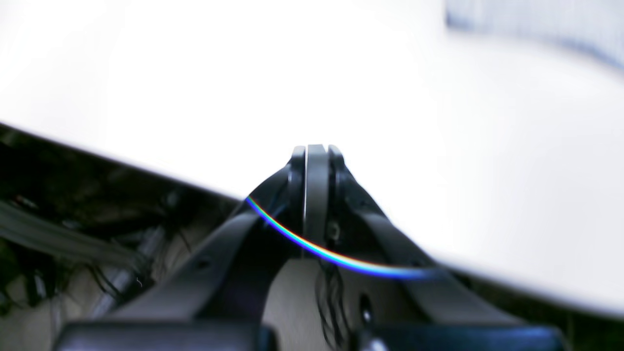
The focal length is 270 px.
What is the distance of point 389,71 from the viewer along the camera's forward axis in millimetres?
200

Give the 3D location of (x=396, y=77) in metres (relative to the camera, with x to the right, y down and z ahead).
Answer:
(0.059, -0.075, 0.198)

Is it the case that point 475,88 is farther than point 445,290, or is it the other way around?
point 475,88

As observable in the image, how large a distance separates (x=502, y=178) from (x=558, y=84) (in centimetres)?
8.8

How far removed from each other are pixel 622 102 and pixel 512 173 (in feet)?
0.318

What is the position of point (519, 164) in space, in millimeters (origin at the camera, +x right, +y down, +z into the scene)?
(127, -9, 165)

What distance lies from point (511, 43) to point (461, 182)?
0.413 ft

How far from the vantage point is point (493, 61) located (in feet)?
0.642

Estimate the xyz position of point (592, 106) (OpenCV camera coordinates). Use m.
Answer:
(0.185, -0.048, 0.175)

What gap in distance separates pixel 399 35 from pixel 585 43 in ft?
0.445

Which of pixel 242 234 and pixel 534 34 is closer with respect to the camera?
pixel 242 234

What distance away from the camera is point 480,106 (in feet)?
0.600

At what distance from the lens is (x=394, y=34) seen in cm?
21.3

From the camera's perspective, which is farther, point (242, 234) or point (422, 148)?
point (422, 148)

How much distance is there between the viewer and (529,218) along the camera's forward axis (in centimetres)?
15.3

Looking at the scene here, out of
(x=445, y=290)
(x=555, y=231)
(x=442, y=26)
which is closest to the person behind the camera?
(x=445, y=290)

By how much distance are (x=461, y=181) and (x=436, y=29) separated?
13.0 centimetres

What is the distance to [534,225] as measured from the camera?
0.152 meters

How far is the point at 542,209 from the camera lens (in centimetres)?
15.4

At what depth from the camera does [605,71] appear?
183mm

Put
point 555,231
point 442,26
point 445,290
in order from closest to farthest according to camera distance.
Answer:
1. point 445,290
2. point 555,231
3. point 442,26

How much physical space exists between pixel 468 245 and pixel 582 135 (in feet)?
0.357

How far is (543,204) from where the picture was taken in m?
0.155
